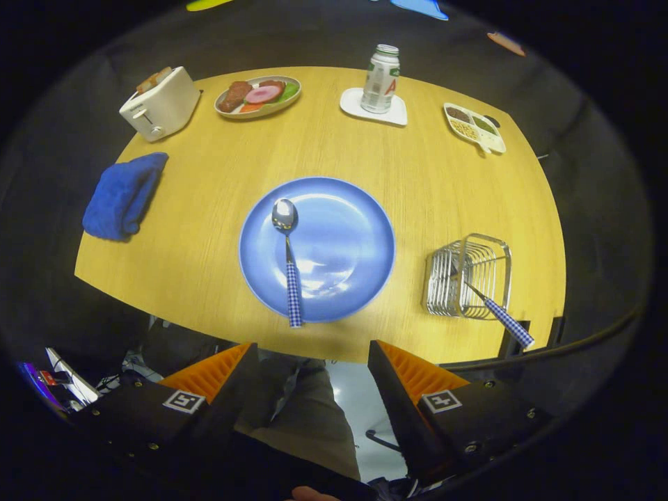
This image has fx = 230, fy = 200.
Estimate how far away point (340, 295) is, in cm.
28.8
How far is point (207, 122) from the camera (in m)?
0.376
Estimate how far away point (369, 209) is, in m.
0.301
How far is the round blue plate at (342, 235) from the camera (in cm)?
30.1
